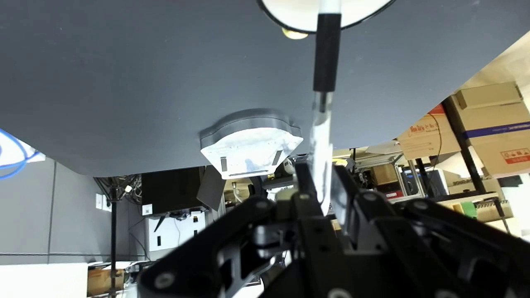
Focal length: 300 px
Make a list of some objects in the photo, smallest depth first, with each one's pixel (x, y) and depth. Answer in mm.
- yellow object: [291, 34], 224 mm
- cardboard box: [495, 120], 2300 mm
- cardboard box: [432, 133], 2314 mm
- black metal pole: [454, 120], 2376 mm
- cardboard box: [99, 282], 2399 mm
- black metal pole: [426, 182], 3147 mm
- cardboard box: [385, 174], 4143 mm

